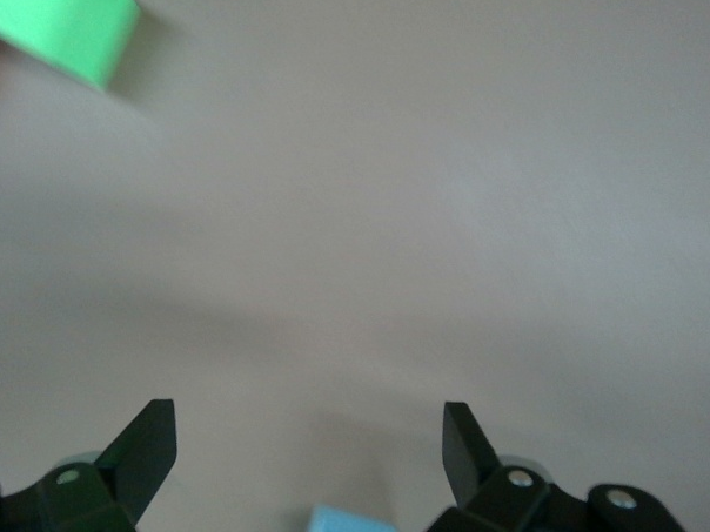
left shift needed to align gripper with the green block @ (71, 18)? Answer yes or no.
Yes.
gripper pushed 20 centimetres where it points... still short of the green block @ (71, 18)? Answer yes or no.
No.
